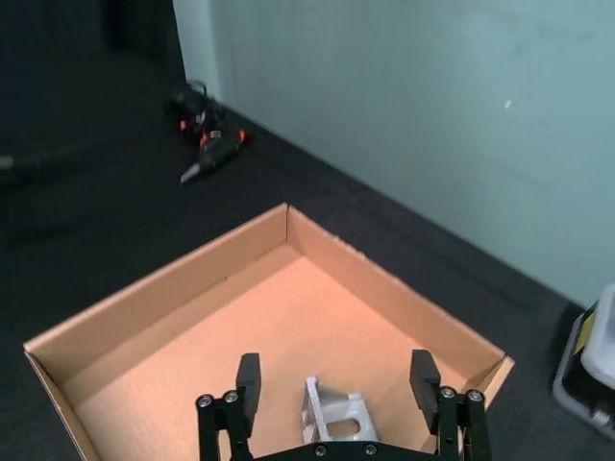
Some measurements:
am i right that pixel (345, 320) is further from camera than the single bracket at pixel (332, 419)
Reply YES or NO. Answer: YES
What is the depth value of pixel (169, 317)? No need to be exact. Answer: 273 mm
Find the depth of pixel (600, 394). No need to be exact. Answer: 223 mm
